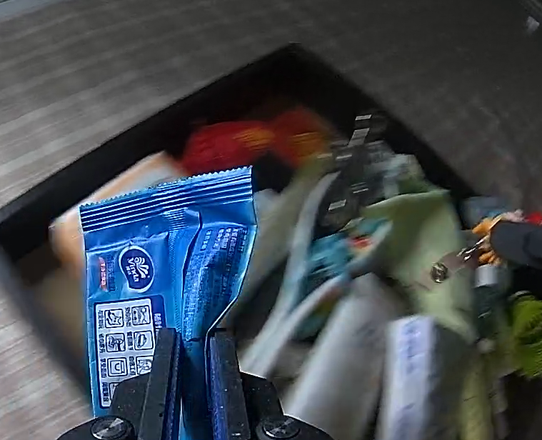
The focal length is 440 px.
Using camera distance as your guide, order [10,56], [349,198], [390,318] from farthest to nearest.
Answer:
[10,56], [349,198], [390,318]

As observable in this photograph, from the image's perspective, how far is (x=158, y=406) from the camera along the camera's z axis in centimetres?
8.2

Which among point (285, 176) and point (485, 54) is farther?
point (485, 54)

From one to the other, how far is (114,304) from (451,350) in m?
0.171

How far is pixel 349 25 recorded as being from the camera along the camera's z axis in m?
0.511

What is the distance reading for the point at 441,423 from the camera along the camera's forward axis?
0.635 feet

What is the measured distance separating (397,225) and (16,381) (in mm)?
246

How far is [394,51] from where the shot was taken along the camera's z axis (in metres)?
0.510

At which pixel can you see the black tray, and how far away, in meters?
[33, 271], 0.239 meters

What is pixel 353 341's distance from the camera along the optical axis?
20.1 cm

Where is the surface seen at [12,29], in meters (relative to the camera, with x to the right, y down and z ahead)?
(-0.246, -0.192, 0.348)

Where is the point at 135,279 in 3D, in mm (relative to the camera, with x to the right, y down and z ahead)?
(-42, 19, 131)

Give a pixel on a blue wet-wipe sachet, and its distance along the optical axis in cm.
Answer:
[168, 257], 13.2 cm

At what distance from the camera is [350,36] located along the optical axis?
497mm

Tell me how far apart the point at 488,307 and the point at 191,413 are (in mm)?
236

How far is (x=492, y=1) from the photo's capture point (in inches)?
32.38

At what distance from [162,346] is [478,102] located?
541 millimetres

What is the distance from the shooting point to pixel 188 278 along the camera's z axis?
0.421 feet

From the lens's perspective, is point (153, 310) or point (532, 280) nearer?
point (153, 310)
